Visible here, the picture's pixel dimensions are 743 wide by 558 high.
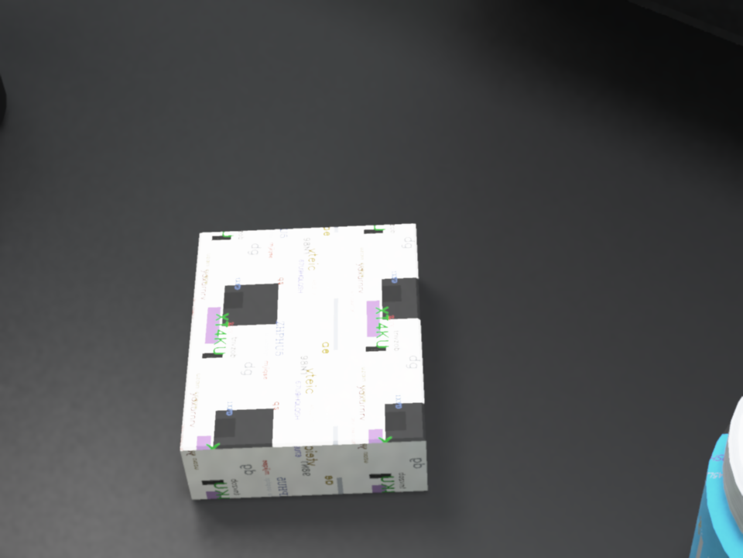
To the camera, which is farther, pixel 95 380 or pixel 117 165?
pixel 117 165

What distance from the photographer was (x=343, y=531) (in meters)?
0.449

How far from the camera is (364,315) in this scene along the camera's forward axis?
47.1cm

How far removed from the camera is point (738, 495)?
0.340 m

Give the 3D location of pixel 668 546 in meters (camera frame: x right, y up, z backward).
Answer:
(0.089, -0.080, -0.440)

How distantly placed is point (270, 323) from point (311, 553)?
0.246 feet

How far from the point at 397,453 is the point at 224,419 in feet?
0.176

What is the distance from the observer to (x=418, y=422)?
1.446 feet

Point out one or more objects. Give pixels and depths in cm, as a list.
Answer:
- box (305,364): 45.8 cm

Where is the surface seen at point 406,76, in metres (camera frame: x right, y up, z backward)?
(0.014, 0.082, -0.593)

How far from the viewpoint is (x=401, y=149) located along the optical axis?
0.563 meters

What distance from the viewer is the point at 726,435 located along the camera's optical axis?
37.0cm

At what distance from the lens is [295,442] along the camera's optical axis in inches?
17.25

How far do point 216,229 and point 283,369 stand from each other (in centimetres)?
9.9

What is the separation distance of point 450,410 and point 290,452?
63mm

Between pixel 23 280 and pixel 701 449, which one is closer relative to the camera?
pixel 701 449

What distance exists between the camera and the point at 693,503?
45.0 cm

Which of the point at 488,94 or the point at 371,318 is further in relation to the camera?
the point at 488,94
